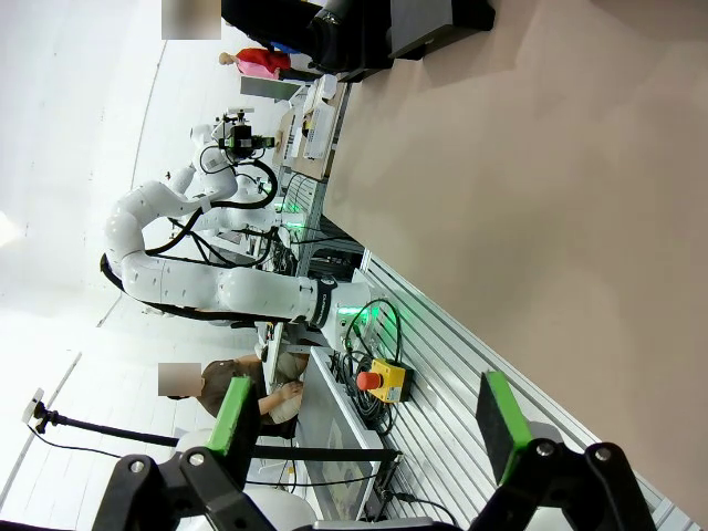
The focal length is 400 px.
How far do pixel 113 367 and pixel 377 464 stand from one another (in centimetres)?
336.6

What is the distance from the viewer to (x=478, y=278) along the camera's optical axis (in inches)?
16.96

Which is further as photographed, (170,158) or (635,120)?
(170,158)

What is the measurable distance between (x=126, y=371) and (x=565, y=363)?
3809 mm

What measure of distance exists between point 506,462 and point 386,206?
63.7cm

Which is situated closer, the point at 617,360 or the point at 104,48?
the point at 617,360

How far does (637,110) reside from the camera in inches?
9.61

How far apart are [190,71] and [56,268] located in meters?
2.889

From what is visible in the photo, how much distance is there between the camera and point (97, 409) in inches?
104.95

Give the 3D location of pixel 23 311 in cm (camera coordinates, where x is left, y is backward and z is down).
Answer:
(377.3, -342.7, 43.0)

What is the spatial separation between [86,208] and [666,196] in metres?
5.103

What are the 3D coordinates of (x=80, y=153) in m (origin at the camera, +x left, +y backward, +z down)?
(3.212, -3.754, -1.409)

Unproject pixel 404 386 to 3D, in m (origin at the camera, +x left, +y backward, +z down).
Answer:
(-0.102, -0.796, 0.232)

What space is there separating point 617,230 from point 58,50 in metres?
5.470

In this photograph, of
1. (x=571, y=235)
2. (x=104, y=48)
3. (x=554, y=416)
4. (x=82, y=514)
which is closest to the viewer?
(x=571, y=235)

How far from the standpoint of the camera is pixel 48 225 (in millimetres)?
3801

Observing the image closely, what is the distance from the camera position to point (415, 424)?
2.456 feet

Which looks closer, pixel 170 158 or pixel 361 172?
pixel 361 172

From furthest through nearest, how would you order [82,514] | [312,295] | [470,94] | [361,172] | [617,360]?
1. [82,514]
2. [312,295]
3. [361,172]
4. [470,94]
5. [617,360]

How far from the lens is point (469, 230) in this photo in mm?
460

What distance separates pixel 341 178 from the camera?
3.388 feet

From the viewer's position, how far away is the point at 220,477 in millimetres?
88

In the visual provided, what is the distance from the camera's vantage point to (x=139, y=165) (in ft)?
13.354
